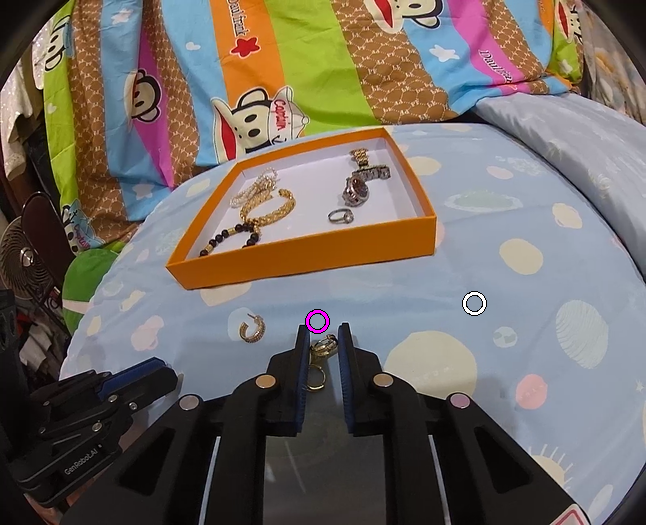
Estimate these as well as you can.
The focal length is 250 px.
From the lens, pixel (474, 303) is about 12 centimeters away.
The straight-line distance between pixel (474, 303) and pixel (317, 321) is 9 centimeters.
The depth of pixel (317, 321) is 15 centimeters.
